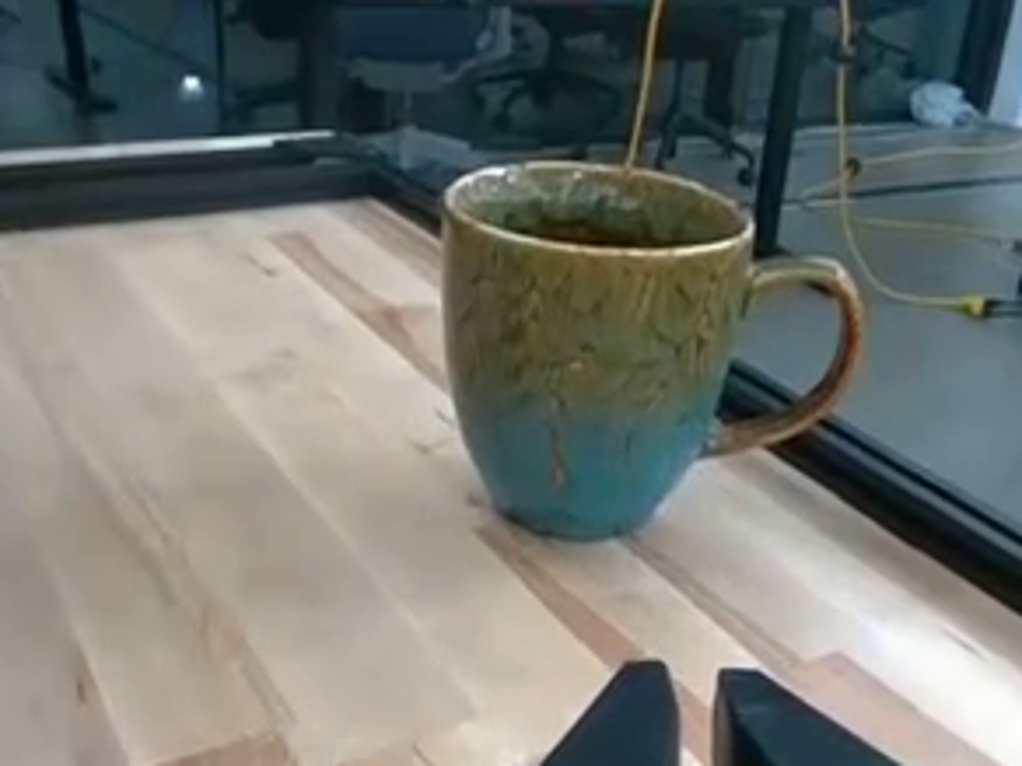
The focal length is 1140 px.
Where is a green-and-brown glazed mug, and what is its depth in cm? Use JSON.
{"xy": [600, 278], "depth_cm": 33.8}
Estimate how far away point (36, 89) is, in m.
3.465
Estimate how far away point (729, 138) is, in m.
3.851
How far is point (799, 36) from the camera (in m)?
3.246
